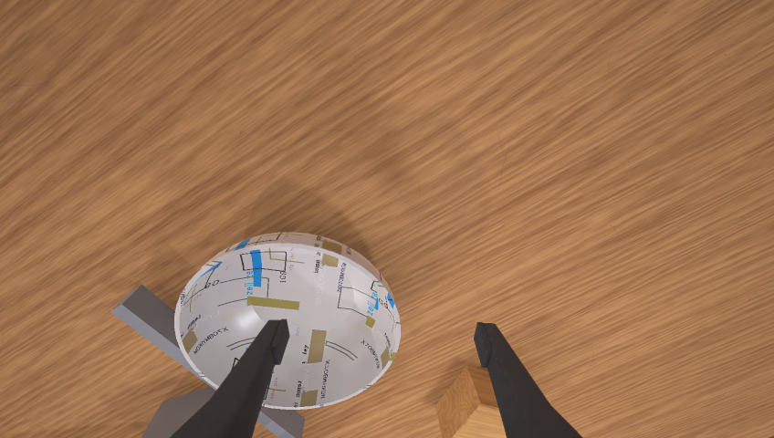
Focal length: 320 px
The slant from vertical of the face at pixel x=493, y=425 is 90°.
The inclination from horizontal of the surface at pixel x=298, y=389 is 76°.
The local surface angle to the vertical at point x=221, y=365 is 13°.
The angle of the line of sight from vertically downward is 25°.
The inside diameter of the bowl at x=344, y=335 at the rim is 4.3in.
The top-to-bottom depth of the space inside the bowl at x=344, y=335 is 1.3in.
